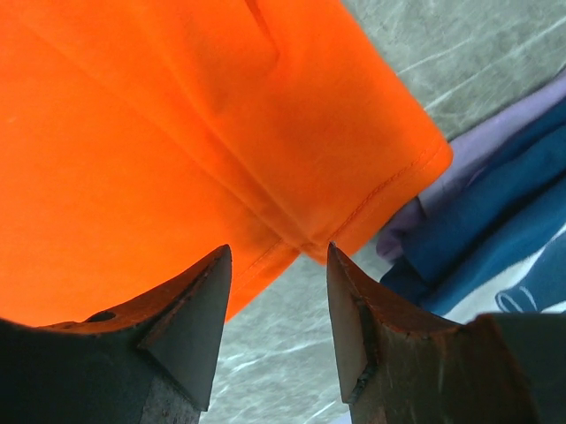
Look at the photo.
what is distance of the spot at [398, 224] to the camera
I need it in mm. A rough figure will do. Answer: about 192 mm
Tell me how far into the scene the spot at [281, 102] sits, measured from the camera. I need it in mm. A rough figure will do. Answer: about 136 mm
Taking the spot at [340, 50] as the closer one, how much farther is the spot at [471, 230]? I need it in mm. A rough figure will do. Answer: about 27 mm
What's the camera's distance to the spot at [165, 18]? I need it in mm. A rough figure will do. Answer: about 108 mm
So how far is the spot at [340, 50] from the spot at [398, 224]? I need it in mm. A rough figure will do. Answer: about 102 mm
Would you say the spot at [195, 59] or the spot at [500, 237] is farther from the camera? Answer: the spot at [500, 237]
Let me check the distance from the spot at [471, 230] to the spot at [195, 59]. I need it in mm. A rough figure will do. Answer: about 133 mm
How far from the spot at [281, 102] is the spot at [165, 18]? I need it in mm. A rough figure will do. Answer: about 49 mm
